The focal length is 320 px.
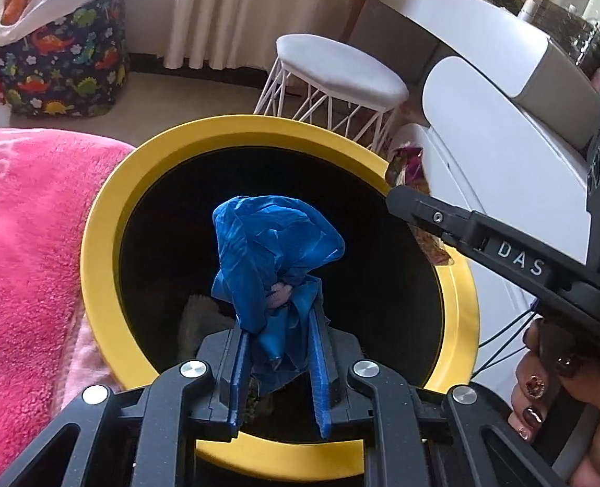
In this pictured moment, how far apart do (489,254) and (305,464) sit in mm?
116

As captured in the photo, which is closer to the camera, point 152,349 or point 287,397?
point 152,349

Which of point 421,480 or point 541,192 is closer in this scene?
point 421,480

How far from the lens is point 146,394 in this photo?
7.2cm

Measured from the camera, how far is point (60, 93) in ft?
2.48

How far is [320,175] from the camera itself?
0.29 meters

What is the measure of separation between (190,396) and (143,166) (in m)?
0.17

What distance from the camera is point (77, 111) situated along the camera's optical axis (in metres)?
0.85

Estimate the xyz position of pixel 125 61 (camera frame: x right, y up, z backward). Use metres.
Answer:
(-0.657, 0.696, -0.951)

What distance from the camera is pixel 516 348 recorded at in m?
0.39

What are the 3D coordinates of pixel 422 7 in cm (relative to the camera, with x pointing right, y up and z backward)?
(33.3, 60.6, -62.5)

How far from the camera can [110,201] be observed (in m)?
0.16

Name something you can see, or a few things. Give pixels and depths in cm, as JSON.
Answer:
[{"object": "white desk", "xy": [475, 25], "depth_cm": 46.8}, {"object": "crumpled blue plastic bag", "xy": [272, 246], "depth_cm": 10.5}]

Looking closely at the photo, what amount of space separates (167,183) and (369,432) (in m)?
0.20

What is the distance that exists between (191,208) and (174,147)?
5.3 centimetres

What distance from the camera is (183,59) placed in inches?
42.08

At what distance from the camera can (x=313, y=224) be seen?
0.369 feet
